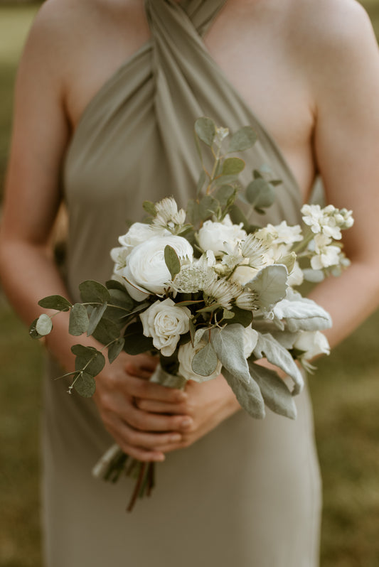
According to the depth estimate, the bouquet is 0.91 m from the camera.
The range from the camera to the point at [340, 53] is 1.14 m.
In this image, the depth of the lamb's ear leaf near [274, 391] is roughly 1.00 m.
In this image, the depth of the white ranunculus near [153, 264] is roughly 0.91 m.
